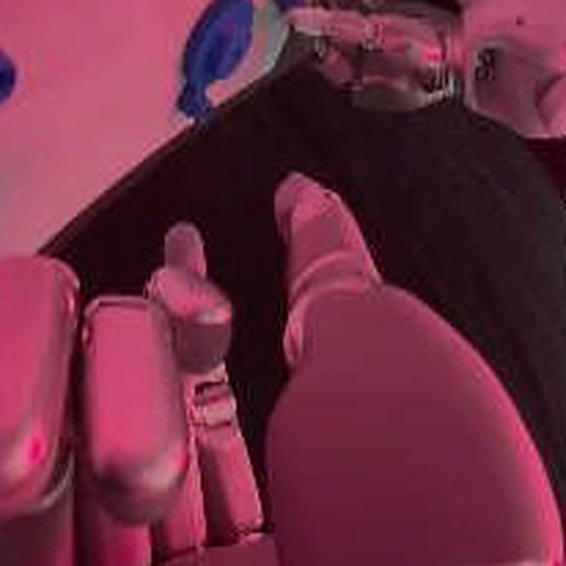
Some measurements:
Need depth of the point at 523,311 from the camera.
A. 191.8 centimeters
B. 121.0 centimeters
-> B
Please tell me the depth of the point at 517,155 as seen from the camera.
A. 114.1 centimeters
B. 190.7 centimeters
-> B
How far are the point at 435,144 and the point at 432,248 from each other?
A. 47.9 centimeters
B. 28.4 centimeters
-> A
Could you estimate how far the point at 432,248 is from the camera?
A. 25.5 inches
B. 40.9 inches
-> B
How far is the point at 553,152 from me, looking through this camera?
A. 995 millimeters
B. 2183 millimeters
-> B
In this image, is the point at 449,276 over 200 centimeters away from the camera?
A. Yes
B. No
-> B
